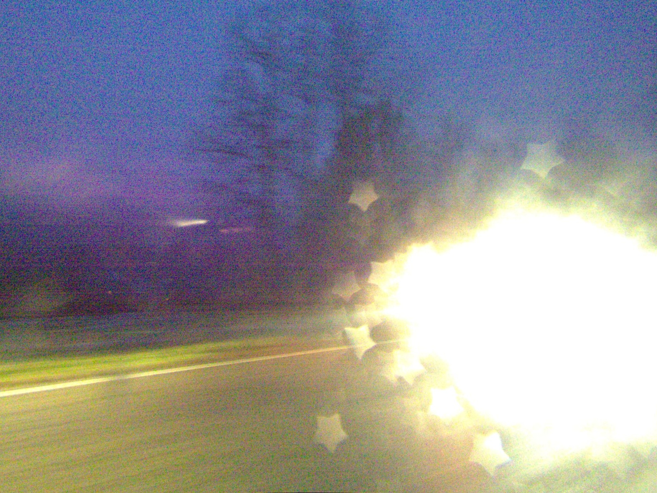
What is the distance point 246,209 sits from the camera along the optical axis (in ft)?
56.2

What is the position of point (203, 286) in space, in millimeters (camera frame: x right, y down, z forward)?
(-5275, 1616, 16910)

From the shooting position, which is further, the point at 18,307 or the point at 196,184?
the point at 196,184

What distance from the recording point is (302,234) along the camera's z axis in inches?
672

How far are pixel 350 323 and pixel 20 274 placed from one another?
13.2m

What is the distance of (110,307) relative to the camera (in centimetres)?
1457

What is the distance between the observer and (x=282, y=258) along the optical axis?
1923 cm

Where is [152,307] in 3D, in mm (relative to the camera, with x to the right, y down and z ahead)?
(-6429, 2156, 14548)

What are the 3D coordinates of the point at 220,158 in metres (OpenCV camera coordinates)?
(-5.29, -4.14, 19.63)

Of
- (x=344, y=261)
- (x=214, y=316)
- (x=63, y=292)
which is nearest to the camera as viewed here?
(x=214, y=316)

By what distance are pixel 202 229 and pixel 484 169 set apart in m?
43.1

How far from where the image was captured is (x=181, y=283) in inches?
671

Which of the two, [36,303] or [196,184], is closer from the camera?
[36,303]

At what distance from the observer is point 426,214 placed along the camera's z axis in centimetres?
1535

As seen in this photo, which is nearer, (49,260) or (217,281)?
(49,260)

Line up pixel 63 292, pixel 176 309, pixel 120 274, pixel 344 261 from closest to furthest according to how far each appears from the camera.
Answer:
pixel 176 309 → pixel 63 292 → pixel 120 274 → pixel 344 261

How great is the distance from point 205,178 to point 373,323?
11.8 meters

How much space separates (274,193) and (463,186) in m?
40.2

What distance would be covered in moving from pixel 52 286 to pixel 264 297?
25.5 ft

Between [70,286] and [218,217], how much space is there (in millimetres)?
6674

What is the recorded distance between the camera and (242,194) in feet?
58.4

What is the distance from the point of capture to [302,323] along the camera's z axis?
379 inches

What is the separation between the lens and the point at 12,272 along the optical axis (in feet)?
46.9
